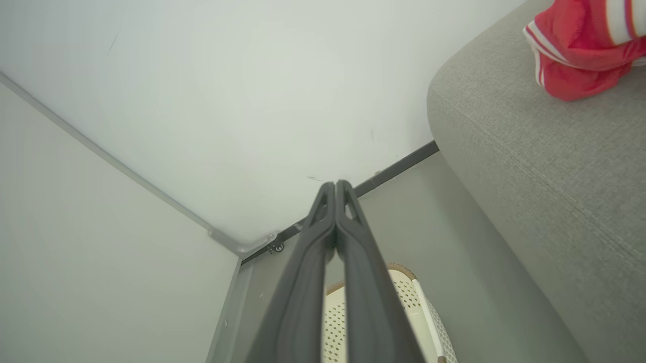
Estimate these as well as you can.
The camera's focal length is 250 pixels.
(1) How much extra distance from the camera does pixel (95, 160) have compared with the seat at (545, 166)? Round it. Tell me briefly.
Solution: Roughly 62 cm farther from the camera.
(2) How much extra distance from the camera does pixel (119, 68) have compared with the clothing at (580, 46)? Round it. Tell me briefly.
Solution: Roughly 53 cm farther from the camera.
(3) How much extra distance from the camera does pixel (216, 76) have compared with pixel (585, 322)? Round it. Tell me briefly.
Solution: Roughly 51 cm farther from the camera.
